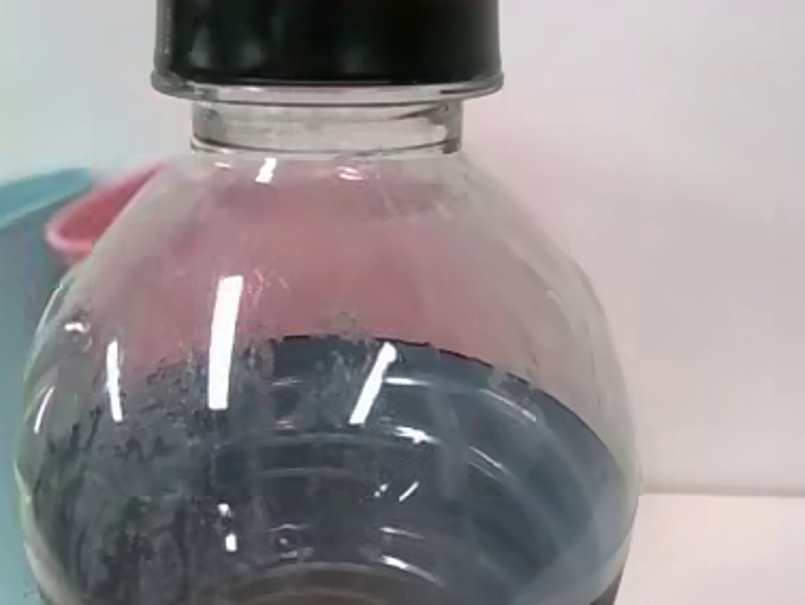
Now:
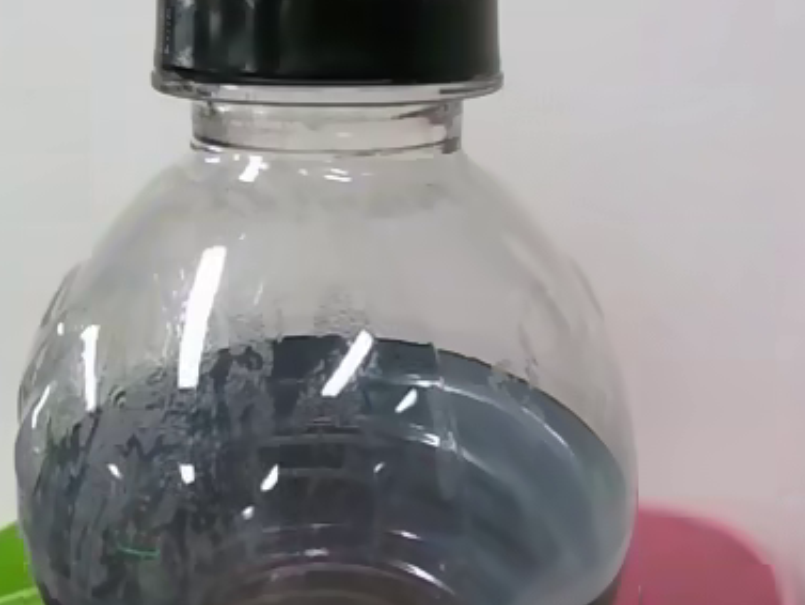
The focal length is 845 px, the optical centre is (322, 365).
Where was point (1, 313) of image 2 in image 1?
out of view
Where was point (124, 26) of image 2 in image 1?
out of view
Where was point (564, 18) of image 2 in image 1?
out of view
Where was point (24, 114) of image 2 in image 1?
out of view
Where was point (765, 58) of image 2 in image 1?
out of view
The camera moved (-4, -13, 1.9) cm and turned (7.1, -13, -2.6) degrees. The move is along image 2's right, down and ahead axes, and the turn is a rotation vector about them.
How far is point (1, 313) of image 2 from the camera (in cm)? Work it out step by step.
In image 1: out of view, so can't triangulate
Estimated depth: about 66.6 cm
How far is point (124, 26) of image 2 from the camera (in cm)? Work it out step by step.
In image 1: out of view, so can't triangulate
Estimated depth: about 47.7 cm
